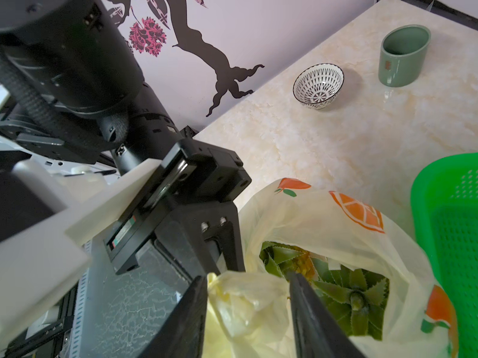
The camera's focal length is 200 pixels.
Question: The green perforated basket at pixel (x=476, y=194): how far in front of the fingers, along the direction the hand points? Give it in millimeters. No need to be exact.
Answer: 196 millimeters.

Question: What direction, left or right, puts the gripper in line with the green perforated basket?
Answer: Right.

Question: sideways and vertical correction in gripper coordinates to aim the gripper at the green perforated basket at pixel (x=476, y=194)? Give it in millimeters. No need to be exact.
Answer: Right by 343 millimeters, down by 76 millimeters.

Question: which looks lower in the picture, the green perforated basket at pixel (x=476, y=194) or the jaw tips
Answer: The jaw tips.

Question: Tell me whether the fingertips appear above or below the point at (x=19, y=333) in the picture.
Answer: Above.

